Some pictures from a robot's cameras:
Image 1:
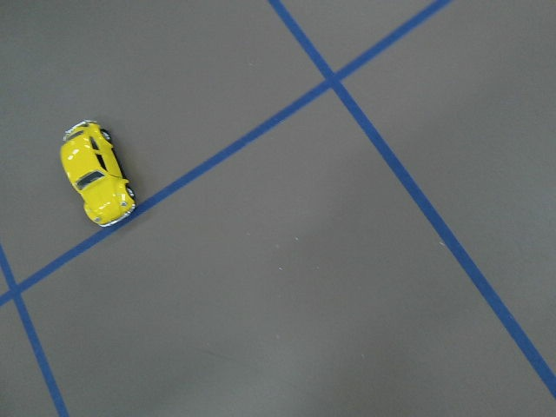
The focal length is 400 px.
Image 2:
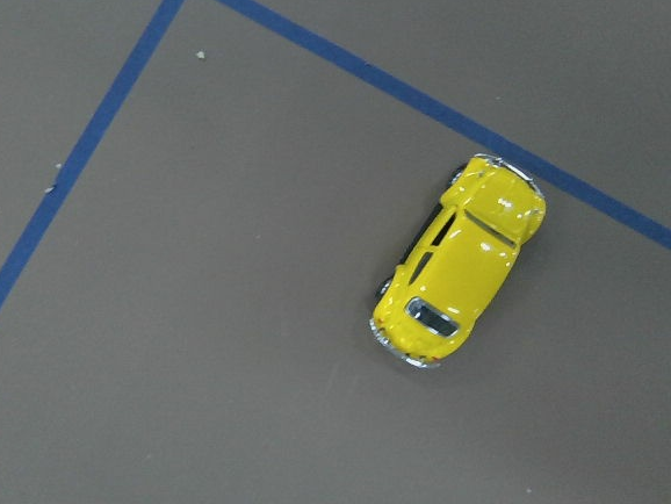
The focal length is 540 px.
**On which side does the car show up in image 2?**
right

